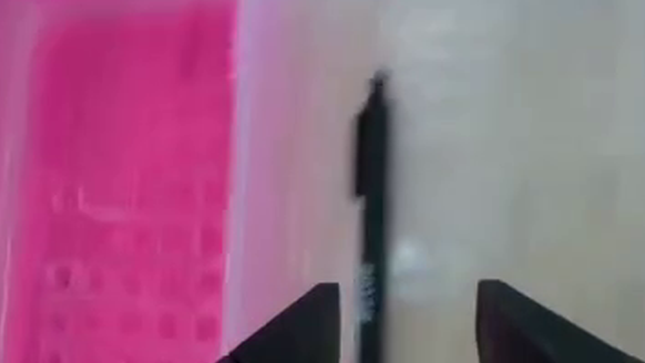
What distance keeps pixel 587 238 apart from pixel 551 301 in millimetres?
23

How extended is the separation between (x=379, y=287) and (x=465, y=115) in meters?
0.064

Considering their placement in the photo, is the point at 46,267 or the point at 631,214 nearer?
the point at 631,214

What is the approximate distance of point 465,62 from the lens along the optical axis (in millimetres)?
199

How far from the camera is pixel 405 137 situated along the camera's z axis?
0.201 m

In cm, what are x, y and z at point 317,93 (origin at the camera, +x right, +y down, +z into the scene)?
(-0.1, -3.1, 20.9)

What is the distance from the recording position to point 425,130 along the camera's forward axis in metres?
0.199

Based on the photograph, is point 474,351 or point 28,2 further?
point 28,2

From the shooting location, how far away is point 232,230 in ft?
0.599

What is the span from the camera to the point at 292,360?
7.3 cm

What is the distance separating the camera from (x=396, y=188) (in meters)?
0.199

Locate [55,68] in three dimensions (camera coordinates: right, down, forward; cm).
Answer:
(-11.5, -4.9, 26.4)

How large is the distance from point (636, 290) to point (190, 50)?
0.184 m

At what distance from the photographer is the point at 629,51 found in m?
0.183

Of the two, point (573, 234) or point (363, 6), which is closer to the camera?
point (573, 234)

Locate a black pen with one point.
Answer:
[368, 241]

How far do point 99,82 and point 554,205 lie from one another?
0.620 feet

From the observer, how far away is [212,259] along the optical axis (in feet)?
0.730
